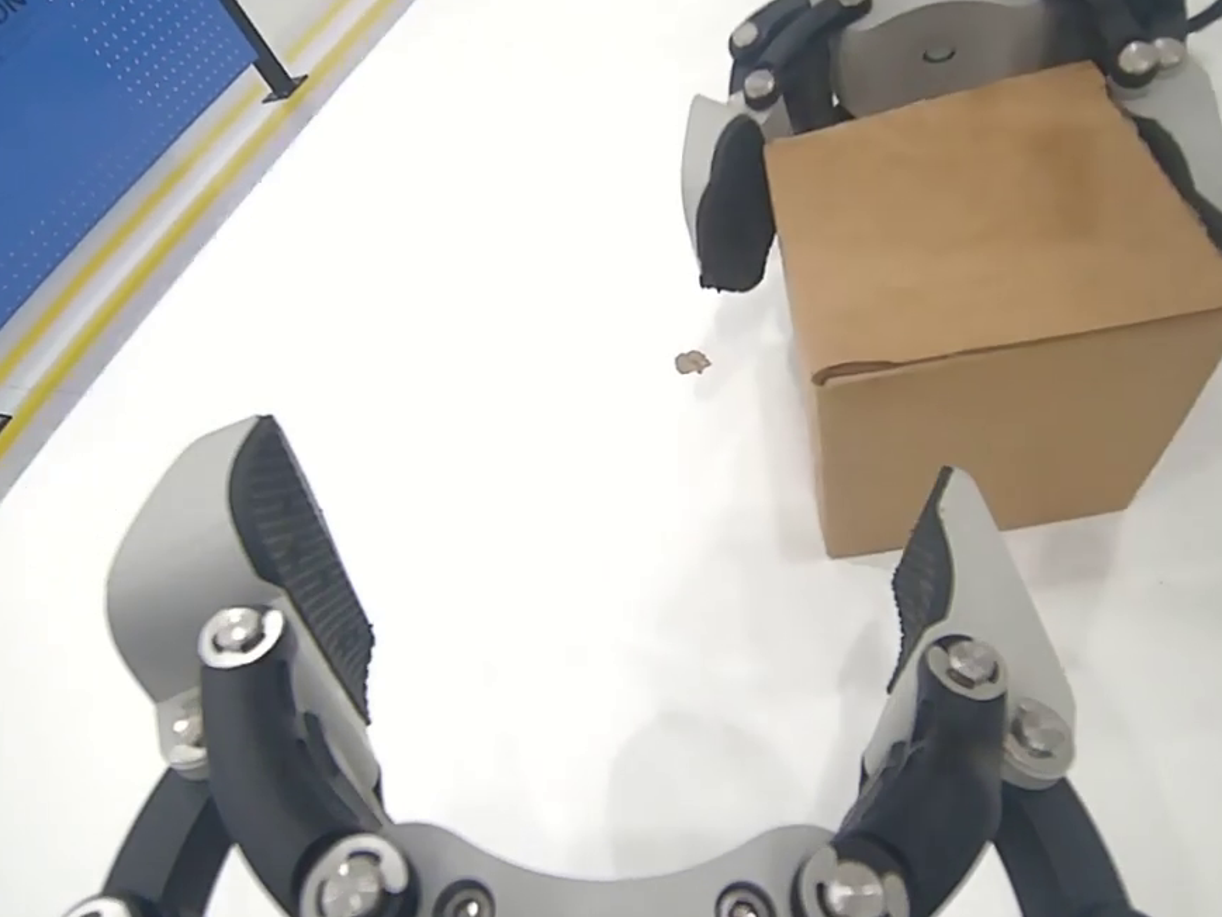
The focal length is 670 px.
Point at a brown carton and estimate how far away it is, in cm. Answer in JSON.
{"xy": [1010, 300], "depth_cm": 12.4}
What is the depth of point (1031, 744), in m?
0.083
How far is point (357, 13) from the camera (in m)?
2.426
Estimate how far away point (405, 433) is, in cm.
27.6
